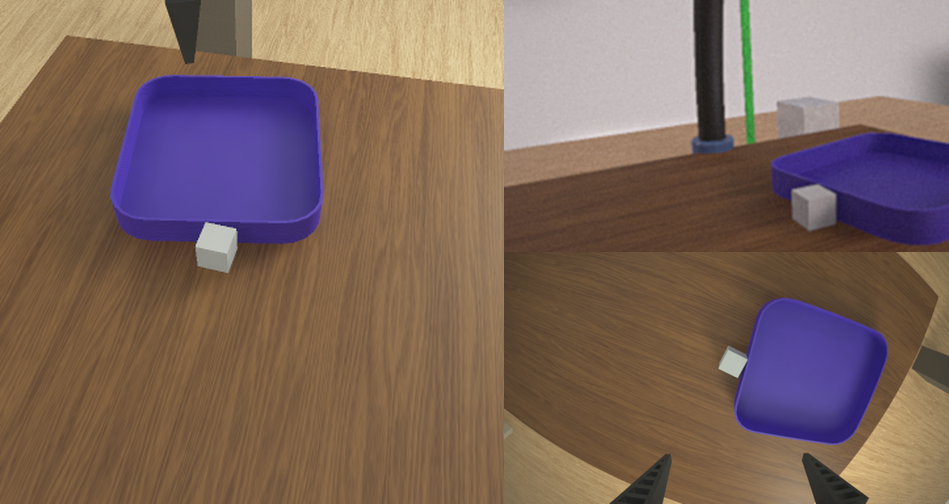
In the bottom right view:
Tell me the distance from the viewpoint to the block seen at (732, 361). Give it in millimetres. A rough figure will do. Don't use digits.
Answer: three hundred eighty-one millimetres
Tell me the distance from the viewpoint to the tray seen at (808, 373). Give it in millimetres. A rough figure will do. Don't use digits.
Answer: four hundred twenty-two millimetres
Tell me the distance from the viewpoint to the spot at (883, 426). Give it in millimetres. A rough figure will do. Don't use digits.
Answer: one thousand four hundred thirty-two millimetres
Tell me the distance from the viewpoint to the spot at (737, 474). Give it in millimetres. A rough figure will do. Don't use digits.
Answer: five hundred sixteen millimetres
